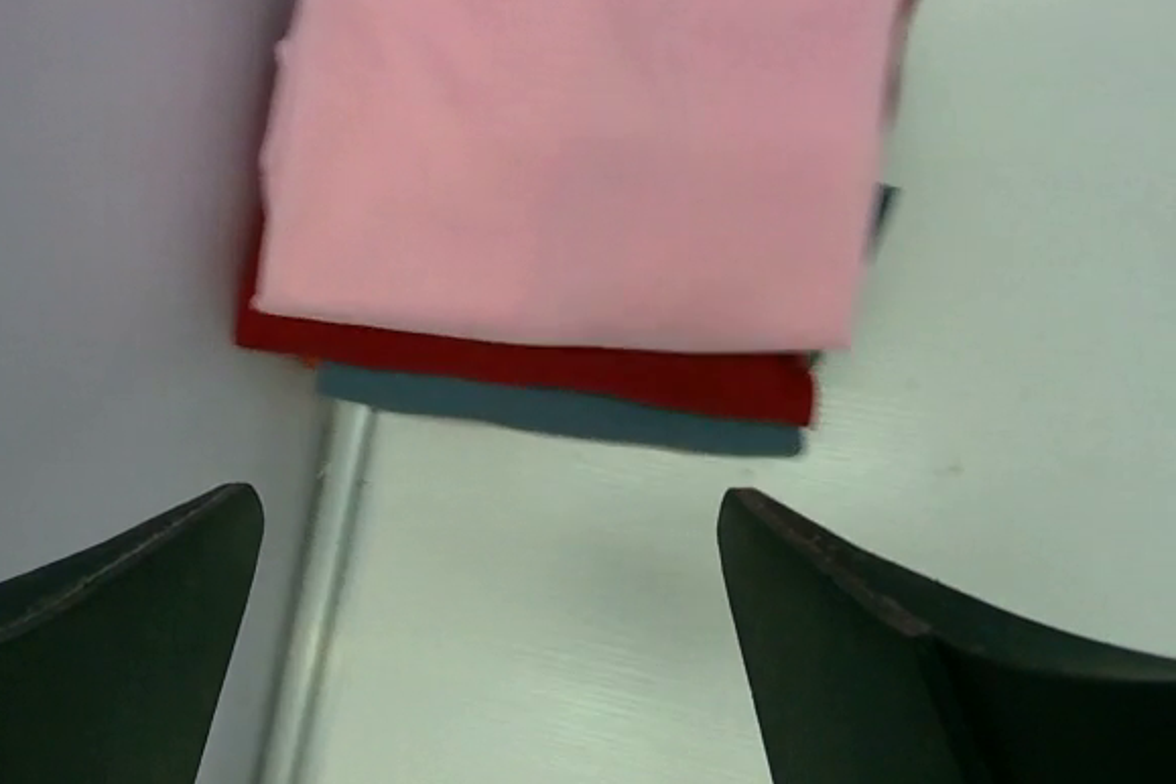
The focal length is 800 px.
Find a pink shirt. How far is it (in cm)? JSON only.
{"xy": [567, 137], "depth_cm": 31.4}
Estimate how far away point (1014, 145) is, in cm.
38.4
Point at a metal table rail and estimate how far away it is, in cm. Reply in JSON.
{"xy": [313, 604], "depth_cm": 45.6}
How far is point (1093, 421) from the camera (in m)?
0.367
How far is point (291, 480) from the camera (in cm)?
47.2
